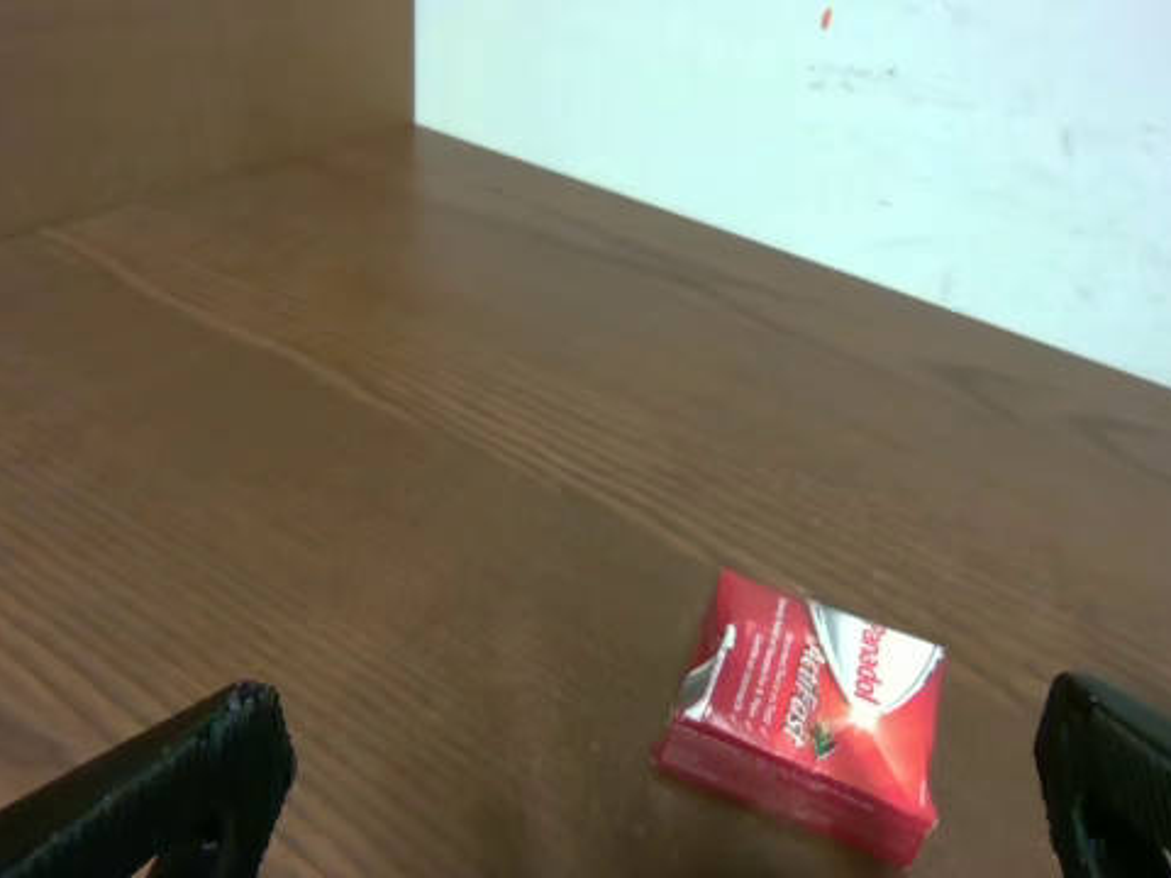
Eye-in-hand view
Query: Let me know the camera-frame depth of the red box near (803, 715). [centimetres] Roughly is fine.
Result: In camera coordinates, the red box near (803, 715) has a depth of 25 cm.
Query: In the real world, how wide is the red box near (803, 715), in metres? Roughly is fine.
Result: For the red box near (803, 715), the width is 0.08 m.
